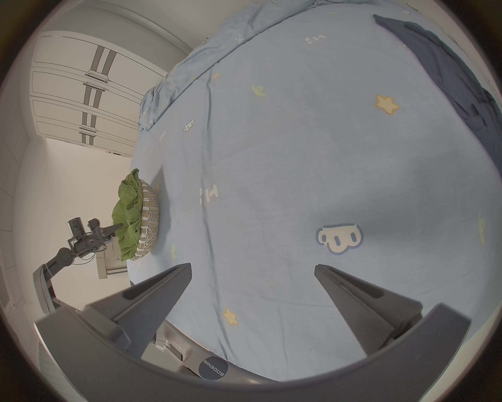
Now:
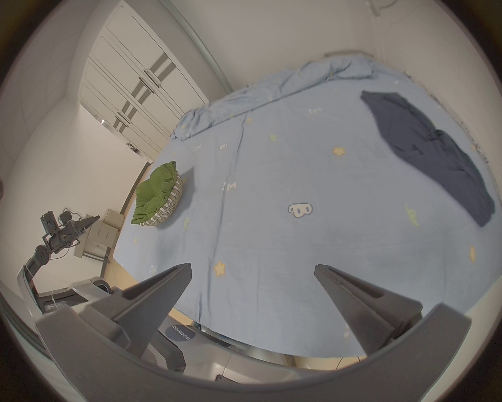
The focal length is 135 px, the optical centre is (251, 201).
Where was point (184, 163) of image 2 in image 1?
[153, 163]
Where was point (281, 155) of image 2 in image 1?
[282, 121]
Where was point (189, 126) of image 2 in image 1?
[150, 110]
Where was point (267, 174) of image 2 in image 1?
[264, 164]
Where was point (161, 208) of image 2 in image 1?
[140, 240]
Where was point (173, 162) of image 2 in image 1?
[135, 171]
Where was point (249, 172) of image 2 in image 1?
[232, 164]
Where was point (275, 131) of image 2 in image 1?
[260, 81]
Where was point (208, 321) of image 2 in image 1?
[236, 362]
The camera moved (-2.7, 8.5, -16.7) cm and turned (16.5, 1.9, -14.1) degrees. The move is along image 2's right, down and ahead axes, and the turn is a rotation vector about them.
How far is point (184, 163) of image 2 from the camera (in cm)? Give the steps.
In image 1: (153, 163)
Lens distortion: too large to triangulate
Depth ≈ 67.4 cm
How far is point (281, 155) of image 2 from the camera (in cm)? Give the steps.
In image 1: (282, 121)
Lens distortion: too large to triangulate
Depth ≈ 38.8 cm
